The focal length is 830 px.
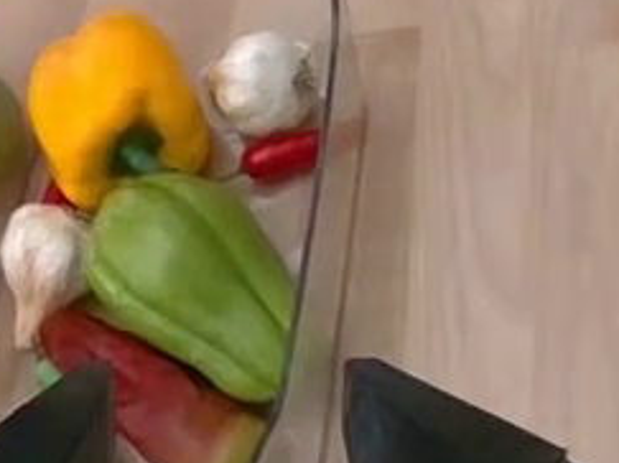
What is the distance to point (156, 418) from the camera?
0.30m

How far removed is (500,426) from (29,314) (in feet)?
1.00

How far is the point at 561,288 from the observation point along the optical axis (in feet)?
1.08

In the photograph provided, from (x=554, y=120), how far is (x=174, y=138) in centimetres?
15.6

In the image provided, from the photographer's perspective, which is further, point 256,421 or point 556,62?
point 556,62

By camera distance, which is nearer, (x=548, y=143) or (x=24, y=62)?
(x=548, y=143)

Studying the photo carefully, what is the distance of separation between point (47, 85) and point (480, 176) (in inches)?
7.29

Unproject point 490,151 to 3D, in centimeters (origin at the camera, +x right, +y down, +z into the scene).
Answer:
(7.2, -3.3, 36.4)

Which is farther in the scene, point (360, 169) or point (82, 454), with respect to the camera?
point (360, 169)

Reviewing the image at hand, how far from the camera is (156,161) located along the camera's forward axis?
1.142ft

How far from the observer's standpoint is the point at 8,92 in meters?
0.41

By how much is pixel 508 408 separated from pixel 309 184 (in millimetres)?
128

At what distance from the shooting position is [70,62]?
343mm

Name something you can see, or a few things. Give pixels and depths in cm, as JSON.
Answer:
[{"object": "small red chilli", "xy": [281, 156], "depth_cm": 37.3}]

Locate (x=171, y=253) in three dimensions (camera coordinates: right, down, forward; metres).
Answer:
(-0.051, 0.008, 0.302)

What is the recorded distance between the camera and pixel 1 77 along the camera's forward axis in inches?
16.10

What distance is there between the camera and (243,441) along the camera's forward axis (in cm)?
29.5

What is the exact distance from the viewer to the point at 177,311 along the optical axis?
0.983 ft
